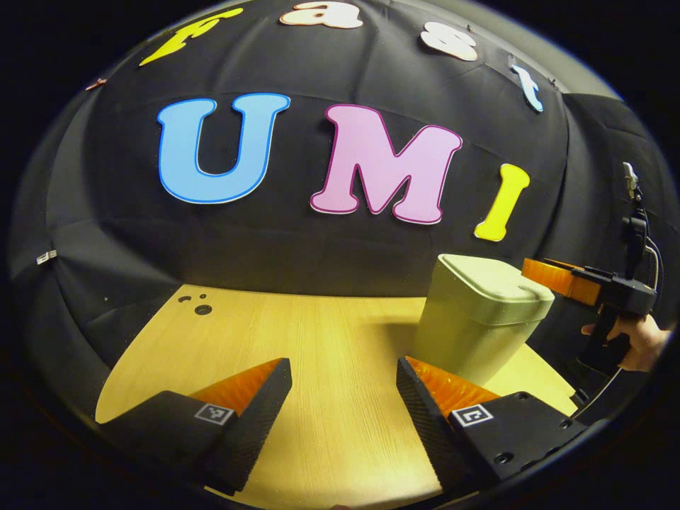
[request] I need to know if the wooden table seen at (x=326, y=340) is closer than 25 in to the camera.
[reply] Yes.
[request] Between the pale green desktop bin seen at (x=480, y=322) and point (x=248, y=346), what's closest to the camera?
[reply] pale green desktop bin seen at (x=480, y=322)
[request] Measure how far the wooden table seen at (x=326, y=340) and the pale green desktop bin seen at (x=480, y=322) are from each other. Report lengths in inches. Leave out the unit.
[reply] 13.9
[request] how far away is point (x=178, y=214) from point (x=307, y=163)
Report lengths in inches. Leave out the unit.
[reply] 14.2
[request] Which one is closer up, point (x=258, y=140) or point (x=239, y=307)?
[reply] point (x=258, y=140)
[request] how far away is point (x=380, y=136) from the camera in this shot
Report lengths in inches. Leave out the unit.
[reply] 17.9
